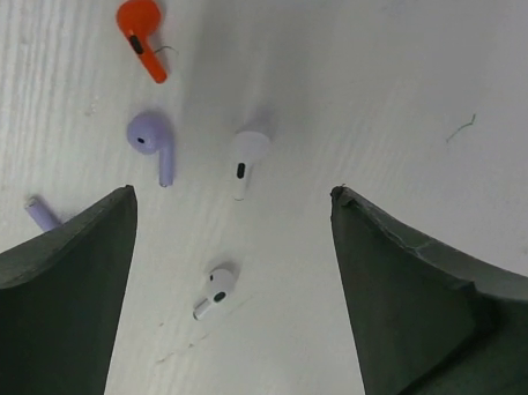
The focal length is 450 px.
If the items were numbered upward starting from the bottom of the picture, which of the purple earbud at (148,132) or the white earbud at (220,287) gets the larger number?
=> the purple earbud
Would a gripper starting at the left edge of the image have less or more risk of hitting the purple earbud at (148,132) than one at the right edge?
=> more
